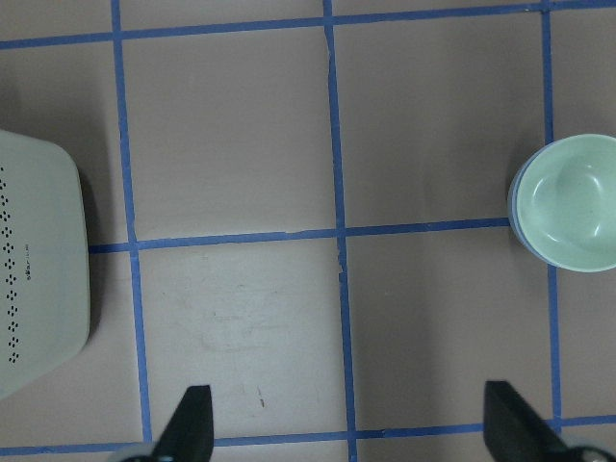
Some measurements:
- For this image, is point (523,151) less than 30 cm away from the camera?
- no
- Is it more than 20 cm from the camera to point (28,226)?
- yes
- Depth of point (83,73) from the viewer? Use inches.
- 20.0 in
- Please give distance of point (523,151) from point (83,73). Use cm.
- 50.8 cm
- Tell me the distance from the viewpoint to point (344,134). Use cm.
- 50.7 cm
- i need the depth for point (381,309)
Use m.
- 0.517 m
